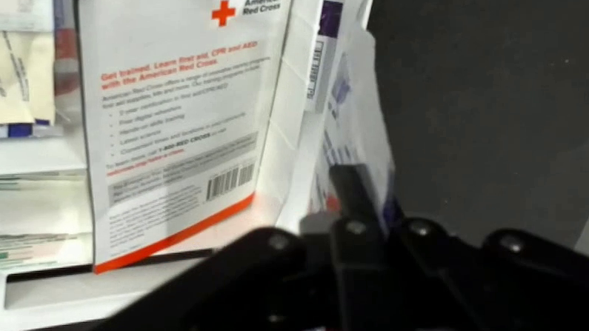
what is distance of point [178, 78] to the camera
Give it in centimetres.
22.6 cm
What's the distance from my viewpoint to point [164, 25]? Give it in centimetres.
20.8 cm
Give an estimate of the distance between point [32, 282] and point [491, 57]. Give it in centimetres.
30.0 cm
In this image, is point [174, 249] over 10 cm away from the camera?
yes
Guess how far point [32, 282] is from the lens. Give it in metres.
0.286 m
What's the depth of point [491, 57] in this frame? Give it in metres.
0.346 m
